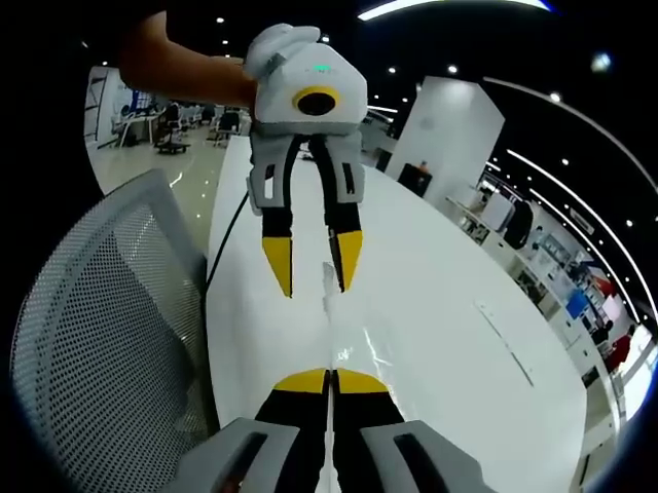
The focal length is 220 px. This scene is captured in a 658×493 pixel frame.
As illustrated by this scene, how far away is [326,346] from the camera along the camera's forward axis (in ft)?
0.850

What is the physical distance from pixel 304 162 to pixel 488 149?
254.5 cm

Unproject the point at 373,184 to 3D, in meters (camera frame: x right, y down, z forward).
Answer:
(0.249, -0.442, 1.124)

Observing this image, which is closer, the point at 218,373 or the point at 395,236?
the point at 218,373

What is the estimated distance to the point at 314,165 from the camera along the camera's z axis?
1030 millimetres

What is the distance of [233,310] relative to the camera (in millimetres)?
255

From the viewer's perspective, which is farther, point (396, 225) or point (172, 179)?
point (172, 179)

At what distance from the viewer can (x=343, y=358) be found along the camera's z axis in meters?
0.252

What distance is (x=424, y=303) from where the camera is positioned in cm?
40.0

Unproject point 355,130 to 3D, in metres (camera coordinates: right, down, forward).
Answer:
(0.021, -0.103, 0.144)

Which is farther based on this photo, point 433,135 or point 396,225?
point 433,135

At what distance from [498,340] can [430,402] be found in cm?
31.2

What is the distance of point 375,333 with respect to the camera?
0.303m

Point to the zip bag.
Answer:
(334, 308)

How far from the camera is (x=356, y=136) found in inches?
6.04

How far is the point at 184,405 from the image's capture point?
0.476 feet

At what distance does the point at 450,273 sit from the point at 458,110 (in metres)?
2.351

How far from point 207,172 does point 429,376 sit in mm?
3501

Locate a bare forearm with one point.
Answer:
(170, 64)
